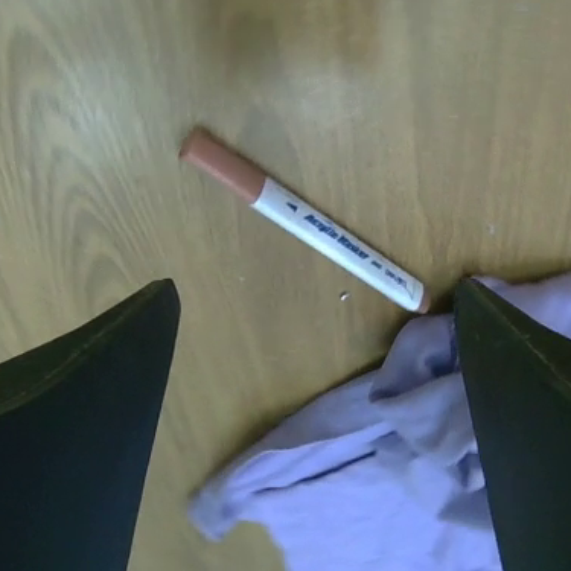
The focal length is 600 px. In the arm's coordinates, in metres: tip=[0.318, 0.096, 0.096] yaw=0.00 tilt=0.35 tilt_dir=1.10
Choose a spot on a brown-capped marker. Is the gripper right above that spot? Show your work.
Brown-capped marker: at (303, 226)
Spot straight below the gripper: (283, 148)
Gap right in the image ~ 0.005 m
Gap up in the image ~ -0.027 m
Image right, in the arm's axes = (cos(yaw), sin(yaw)) = (cos(0.00), sin(0.00)) = (1.000, 0.000)
Image up, in the arm's axes = (-sin(yaw), cos(yaw)) = (0.000, 1.000)
Move = gap right * image right + gap up * image up = 0.005 * (1.000, 0.000) + (-0.027) * (0.000, 1.000) = (0.005, -0.027) m
Goal = tip + move = (0.318, 0.096) + (0.005, -0.027) = (0.323, 0.069) m
Length of the move = sqrt(0.005**2 + (-0.027)**2) = 0.027 m
Lined up (within 0.02 m)? 0.027 >= 0.02, so no
